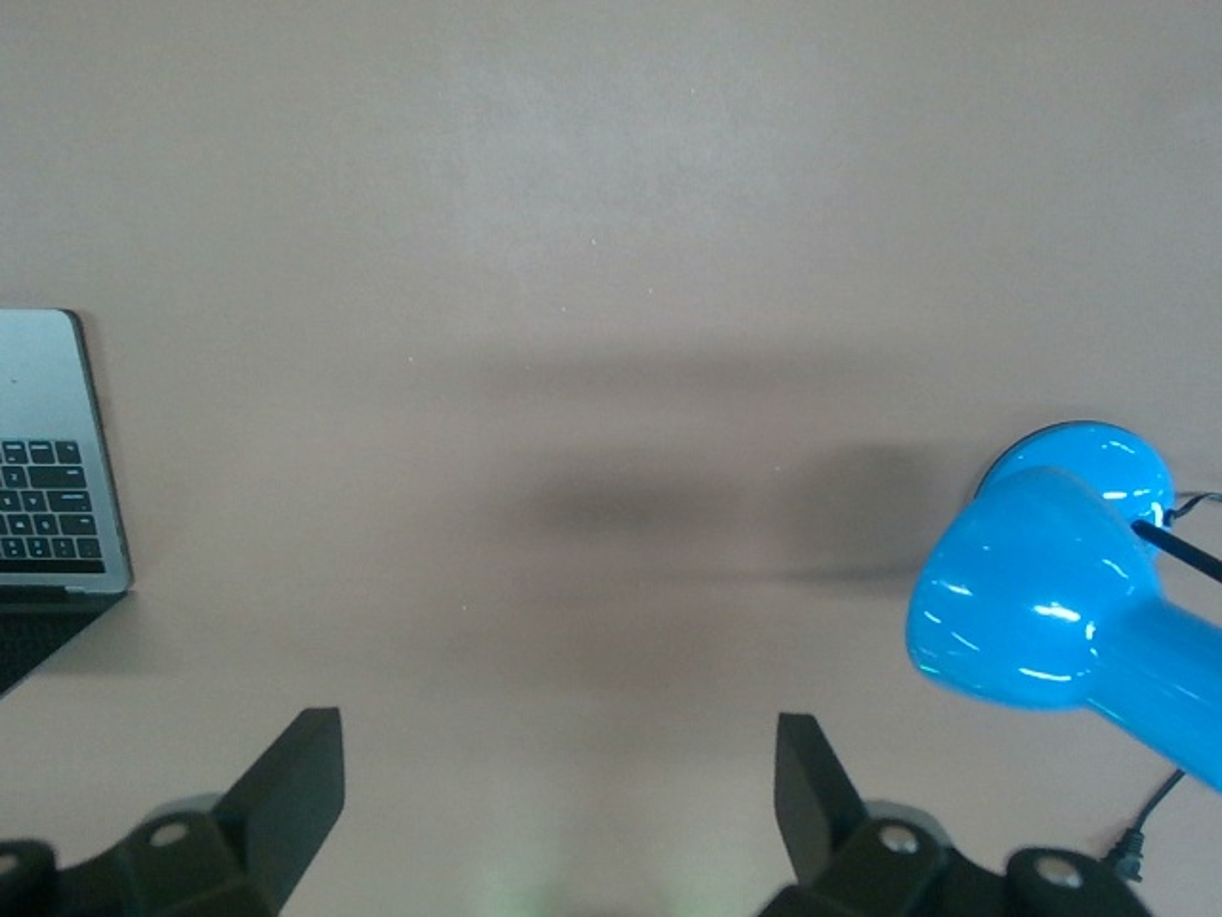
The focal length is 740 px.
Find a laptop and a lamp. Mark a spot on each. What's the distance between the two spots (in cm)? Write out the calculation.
Laptop: pixel (65, 568), depth ≈ 54.9 cm
Lamp: pixel (1041, 610), depth ≈ 30.0 cm
Offset in the image plane ≈ 58.7 cm
Depth offset = 54.9 − 30.0 = 24.9 cm
Straight-line distance = √(offset in the image plane² + depth offset²) = √(58.7² + 24.9²) = 63.8 cm
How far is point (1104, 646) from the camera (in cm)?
28.9
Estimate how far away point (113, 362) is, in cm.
51.1
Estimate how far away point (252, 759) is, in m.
0.60
